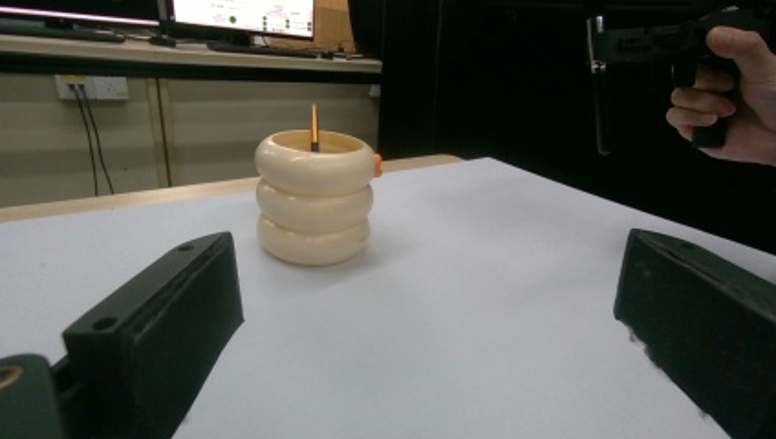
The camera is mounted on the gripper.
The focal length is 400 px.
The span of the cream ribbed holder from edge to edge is 96 millimeters.
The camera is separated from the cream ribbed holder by 314 millimeters.
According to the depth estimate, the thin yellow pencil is 365 millimeters from the camera.
